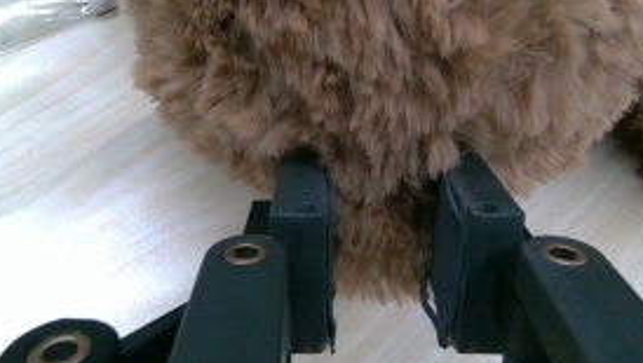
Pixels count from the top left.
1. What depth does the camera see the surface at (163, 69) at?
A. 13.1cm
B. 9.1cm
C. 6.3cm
B
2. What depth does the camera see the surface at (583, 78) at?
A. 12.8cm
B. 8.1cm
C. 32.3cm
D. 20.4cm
B
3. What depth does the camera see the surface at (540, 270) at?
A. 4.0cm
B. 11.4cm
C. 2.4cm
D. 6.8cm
D
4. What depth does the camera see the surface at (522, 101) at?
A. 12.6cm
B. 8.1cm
B
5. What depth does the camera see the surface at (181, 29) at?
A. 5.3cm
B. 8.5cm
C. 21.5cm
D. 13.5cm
B
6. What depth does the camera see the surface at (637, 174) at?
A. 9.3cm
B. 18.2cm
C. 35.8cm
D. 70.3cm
B
